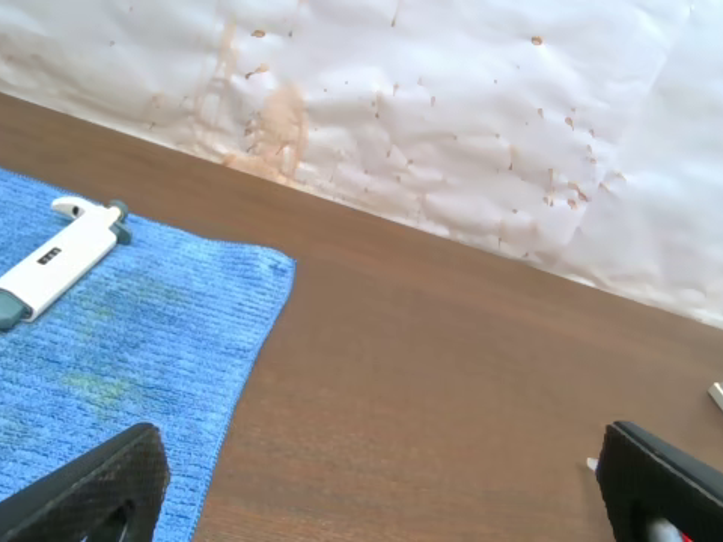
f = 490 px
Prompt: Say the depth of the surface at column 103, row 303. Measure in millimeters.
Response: 339 mm.

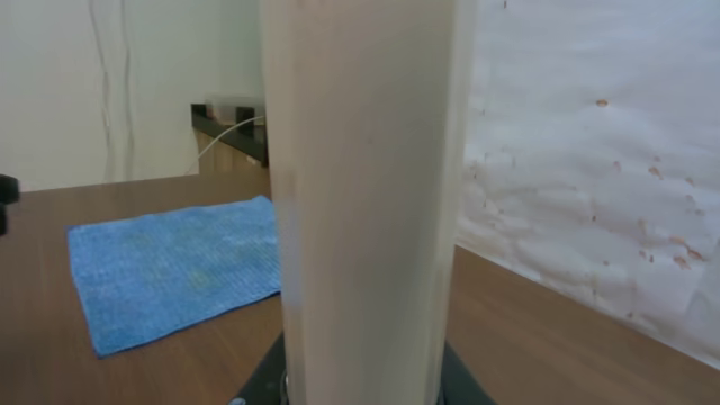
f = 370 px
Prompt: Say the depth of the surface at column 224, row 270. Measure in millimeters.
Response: 462 mm.

